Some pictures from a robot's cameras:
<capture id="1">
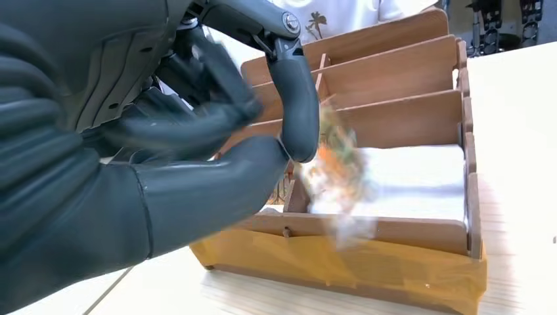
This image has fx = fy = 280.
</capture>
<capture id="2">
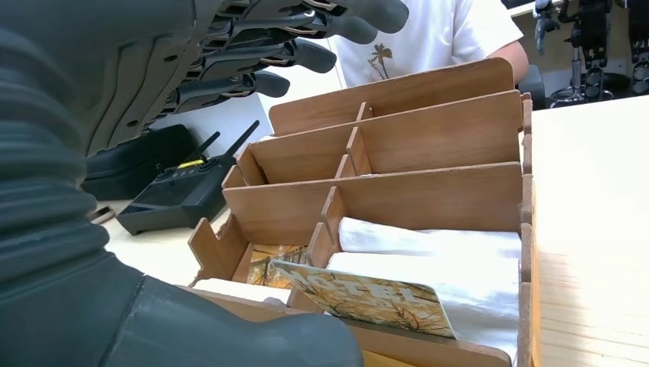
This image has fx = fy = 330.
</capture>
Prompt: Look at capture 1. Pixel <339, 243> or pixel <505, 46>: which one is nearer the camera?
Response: Between pixel <339, 243> and pixel <505, 46>, the one that comes first in depth is pixel <339, 243>.

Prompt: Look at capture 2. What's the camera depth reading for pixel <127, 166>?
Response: Relative to the camera, pixel <127, 166> sits at a depth of 691 millimeters.

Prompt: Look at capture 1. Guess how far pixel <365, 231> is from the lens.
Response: From the lens, pixel <365, 231> is about 150 millimeters away.

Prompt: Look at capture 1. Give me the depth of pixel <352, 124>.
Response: Relative to the camera, pixel <352, 124> sits at a depth of 199 millimeters.

